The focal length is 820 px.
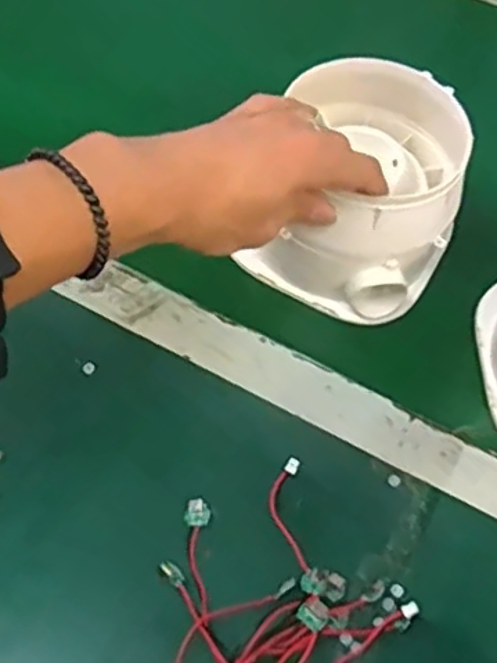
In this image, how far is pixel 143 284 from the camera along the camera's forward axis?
52.1cm

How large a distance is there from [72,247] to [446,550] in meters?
0.259

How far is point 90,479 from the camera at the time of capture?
1.488ft

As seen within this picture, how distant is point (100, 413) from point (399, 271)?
199 millimetres

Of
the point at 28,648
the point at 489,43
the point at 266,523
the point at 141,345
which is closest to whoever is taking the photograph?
the point at 28,648

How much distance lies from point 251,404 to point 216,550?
87 mm

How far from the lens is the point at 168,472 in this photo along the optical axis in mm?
458

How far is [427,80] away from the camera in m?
0.510

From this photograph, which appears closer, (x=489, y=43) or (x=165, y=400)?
(x=165, y=400)

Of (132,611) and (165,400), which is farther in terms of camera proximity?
(165,400)

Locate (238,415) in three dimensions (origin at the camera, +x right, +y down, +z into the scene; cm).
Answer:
(-0.7, 4.9, 47.4)

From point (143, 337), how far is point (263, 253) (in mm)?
95

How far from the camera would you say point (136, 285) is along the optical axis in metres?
0.519

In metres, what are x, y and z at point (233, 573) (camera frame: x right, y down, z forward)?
(-0.009, 0.128, 0.432)

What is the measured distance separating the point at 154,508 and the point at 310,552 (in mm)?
87

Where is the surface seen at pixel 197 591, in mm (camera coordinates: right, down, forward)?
(-27, 133, 418)

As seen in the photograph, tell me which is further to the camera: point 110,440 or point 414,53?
point 414,53

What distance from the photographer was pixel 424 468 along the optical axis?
0.472 m

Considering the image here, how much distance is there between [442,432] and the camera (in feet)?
1.590

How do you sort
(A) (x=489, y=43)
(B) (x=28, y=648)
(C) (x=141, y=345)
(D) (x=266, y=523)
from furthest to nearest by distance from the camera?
(A) (x=489, y=43), (C) (x=141, y=345), (D) (x=266, y=523), (B) (x=28, y=648)

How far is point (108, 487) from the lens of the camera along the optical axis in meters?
0.452

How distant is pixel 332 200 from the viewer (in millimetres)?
471

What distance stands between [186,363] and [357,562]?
5.89 inches
